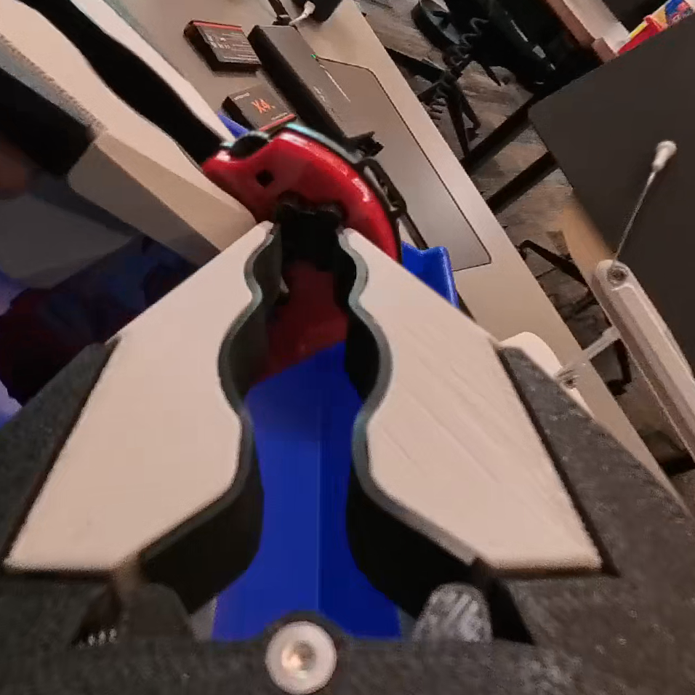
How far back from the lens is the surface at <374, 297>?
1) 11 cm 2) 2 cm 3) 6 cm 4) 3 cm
1) 11 cm
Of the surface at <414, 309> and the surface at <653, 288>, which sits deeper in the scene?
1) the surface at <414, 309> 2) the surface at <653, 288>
2) the surface at <653, 288>
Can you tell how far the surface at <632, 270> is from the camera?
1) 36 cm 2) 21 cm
1) 36 cm
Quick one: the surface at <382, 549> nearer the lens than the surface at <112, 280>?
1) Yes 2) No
1) Yes
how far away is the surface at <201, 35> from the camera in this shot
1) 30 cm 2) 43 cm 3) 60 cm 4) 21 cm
2) 43 cm
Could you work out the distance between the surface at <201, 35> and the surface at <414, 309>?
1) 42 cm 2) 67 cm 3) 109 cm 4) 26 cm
1) 42 cm
